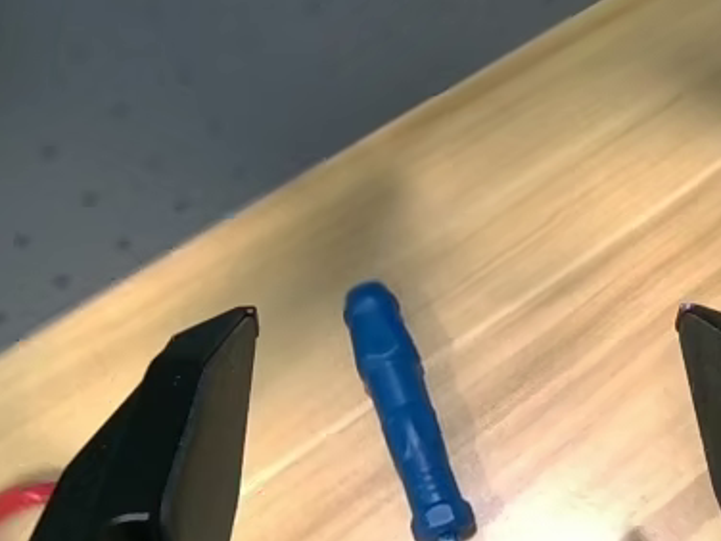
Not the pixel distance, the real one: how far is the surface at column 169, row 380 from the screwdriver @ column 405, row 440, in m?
Approx. 0.137 m
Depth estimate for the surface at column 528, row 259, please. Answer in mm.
Approx. 271 mm
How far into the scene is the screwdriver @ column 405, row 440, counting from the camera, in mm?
Approx. 227 mm
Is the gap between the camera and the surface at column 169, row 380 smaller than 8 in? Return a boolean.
True
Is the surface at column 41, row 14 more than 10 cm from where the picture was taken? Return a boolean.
True
